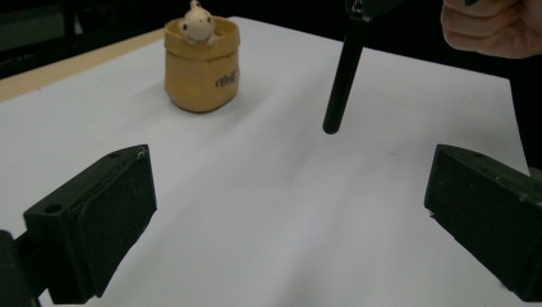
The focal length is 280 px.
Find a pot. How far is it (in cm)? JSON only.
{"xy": [200, 65], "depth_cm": 26.6}
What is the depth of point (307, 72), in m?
0.401
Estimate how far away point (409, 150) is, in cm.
28.1
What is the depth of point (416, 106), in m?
0.351
